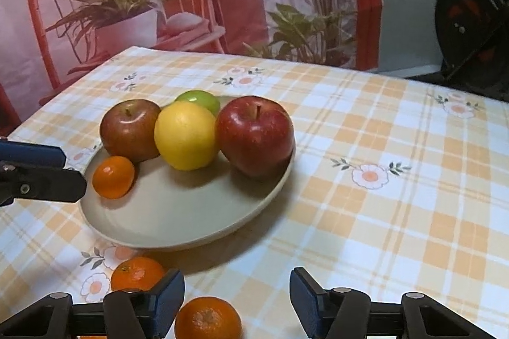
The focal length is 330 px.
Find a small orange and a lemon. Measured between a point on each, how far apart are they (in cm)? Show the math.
Small orange: at (208, 326), depth ≈ 16.9 cm
Lemon: at (185, 141), depth ≈ 26.4 cm
Difference across the image ≈ 11.7 cm
Depth difference = 26.4 - 16.9 = 9.5 cm
Distance = √(difference across the image² + depth difference²) = √(11.7² + 9.5²) = 15.1 cm
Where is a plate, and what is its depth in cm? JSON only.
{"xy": [171, 210], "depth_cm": 27.1}
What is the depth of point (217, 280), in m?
0.221
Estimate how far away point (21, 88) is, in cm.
60.7
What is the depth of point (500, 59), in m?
0.802
